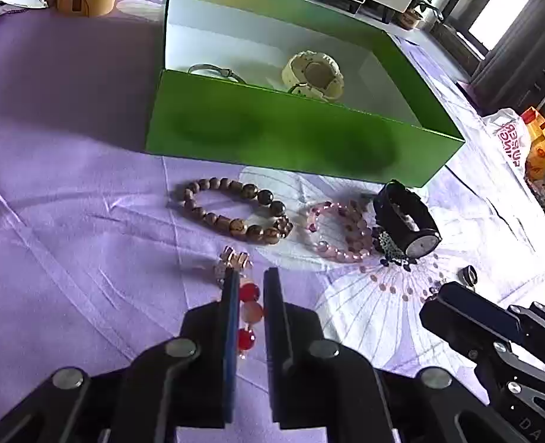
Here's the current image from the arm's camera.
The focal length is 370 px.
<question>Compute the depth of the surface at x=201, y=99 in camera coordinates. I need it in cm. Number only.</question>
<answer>21.3</answer>
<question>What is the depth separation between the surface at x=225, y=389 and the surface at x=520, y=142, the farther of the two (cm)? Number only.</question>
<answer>104.0</answer>
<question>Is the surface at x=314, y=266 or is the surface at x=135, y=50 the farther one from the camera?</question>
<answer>surface at x=135, y=50</answer>
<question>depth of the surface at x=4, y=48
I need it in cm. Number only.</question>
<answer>23.5</answer>
